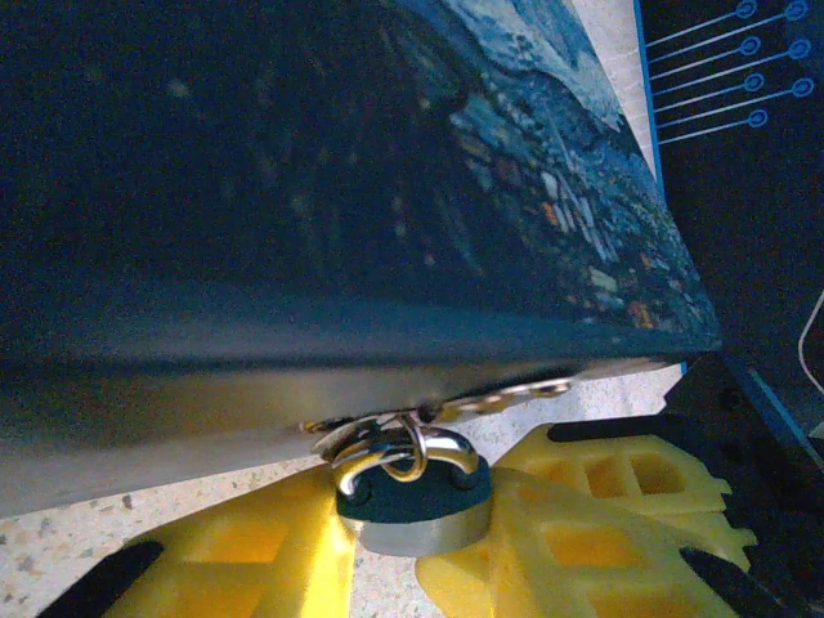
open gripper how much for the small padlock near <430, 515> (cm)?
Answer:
2.5 centimetres.
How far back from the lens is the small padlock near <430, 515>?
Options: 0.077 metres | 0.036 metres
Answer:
0.077 metres
